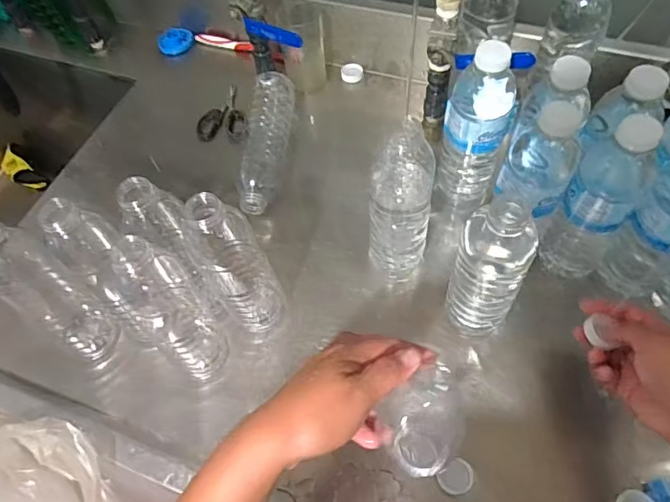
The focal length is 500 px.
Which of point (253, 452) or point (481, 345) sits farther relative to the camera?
point (481, 345)

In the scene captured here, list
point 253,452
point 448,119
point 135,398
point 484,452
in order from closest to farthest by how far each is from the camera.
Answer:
point 253,452 < point 484,452 < point 448,119 < point 135,398

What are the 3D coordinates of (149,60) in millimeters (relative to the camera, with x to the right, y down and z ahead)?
(-325, -332, 880)

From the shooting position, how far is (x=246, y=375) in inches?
21.11

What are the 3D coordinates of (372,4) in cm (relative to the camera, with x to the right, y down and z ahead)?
(4.9, -32.5, 66.2)

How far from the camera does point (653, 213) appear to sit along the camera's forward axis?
43.7 cm

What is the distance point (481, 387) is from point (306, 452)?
0.27 metres

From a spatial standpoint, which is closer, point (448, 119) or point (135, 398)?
point (448, 119)

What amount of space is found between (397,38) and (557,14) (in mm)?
215

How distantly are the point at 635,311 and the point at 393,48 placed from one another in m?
0.47

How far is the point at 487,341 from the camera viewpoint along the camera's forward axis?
1.727ft

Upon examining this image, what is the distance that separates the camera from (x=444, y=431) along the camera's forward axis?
0.48 m

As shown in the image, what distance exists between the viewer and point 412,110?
28.37 inches

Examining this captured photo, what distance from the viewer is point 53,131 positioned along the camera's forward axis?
3.950 ft

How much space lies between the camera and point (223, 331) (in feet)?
1.81

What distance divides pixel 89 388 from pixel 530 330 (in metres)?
0.48

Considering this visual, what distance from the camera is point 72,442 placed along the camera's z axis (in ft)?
1.54

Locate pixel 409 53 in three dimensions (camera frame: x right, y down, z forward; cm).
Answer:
(10.3, -27.6, 70.2)

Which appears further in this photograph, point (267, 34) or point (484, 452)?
point (267, 34)

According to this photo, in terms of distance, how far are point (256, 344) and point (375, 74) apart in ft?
1.43

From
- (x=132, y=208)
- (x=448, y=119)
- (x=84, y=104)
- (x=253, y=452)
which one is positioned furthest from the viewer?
(x=84, y=104)

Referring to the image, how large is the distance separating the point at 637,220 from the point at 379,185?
0.768ft

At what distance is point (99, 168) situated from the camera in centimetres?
72.5
